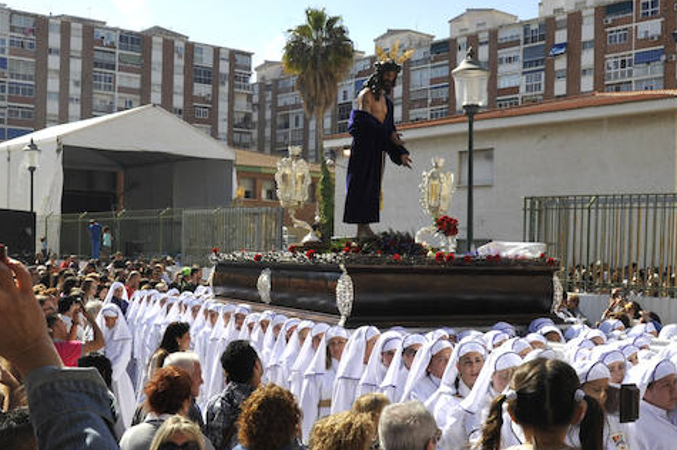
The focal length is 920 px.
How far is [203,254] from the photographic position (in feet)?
85.6

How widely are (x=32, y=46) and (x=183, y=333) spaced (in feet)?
234

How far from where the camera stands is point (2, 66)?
7153cm

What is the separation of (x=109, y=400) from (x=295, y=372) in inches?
301

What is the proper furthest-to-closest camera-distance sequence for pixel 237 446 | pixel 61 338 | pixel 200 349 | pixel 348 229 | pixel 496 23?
pixel 496 23
pixel 348 229
pixel 200 349
pixel 61 338
pixel 237 446

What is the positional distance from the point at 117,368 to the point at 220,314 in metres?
2.00

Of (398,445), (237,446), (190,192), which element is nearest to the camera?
(398,445)

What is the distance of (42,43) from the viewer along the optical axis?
7351cm

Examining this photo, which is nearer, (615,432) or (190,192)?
(615,432)

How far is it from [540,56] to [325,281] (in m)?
62.2

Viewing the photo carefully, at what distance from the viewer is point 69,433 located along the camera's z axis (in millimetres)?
1350

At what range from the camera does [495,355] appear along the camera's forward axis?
6.10 meters

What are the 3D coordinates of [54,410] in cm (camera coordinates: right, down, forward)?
(-43, 28, 136)

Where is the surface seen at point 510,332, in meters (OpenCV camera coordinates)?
(1.88, 1.18, 10.13)

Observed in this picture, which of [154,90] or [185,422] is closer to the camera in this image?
[185,422]

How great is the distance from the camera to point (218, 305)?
1228cm

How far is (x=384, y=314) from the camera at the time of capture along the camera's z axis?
1080cm

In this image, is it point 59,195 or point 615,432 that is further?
point 59,195

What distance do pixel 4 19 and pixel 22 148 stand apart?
43.3m

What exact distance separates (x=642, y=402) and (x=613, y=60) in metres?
63.6

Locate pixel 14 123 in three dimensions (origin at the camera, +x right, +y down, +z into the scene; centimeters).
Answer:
(-2555, -803, 7222)

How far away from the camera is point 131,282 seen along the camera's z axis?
17.9 m

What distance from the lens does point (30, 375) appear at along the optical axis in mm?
1394
